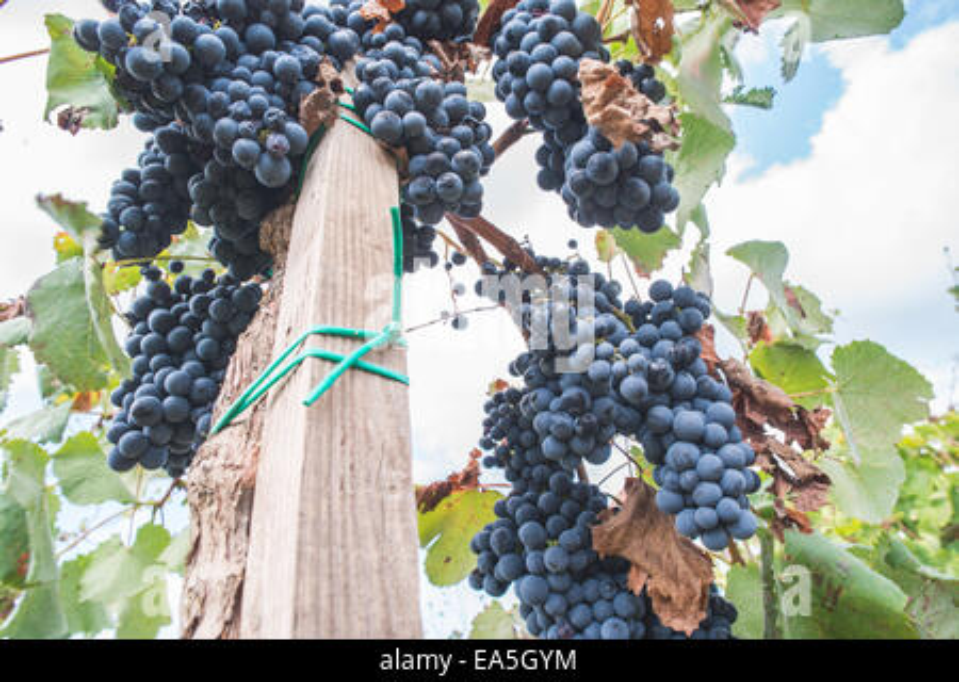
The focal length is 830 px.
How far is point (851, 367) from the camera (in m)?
0.492
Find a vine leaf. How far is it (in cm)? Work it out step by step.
Position in the image: (872, 427)
Endpoints: (866, 521), (879, 346)
Size in pixels = sqrt((879 - 866)**2 + (521 - 346)**2) = 175 px
Actual size ~ 10.4 cm
Depth = focal length * actual size / size in pixels = 830 * 10.4 / 175 = 49.3 cm
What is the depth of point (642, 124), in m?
0.361
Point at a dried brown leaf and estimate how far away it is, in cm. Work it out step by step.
Position in the image: (657, 557)
Endpoints: (621, 497), (700, 621)
Size in pixels = sqrt((700 - 621)**2 + (621 - 497)**2) = 147 px
Actual size ~ 6.9 cm
Depth = focal length * actual size / size in pixels = 830 * 6.9 / 147 = 39.0 cm
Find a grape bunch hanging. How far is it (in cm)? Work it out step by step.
Position in the image: (580, 429)
Endpoints: (597, 638), (610, 280)
Size in pixels = sqrt((610 - 597)**2 + (638 - 280)**2) = 358 px
Actual size ~ 17.6 cm
Depth = focal length * actual size / size in pixels = 830 * 17.6 / 358 = 40.8 cm
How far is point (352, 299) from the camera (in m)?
0.313
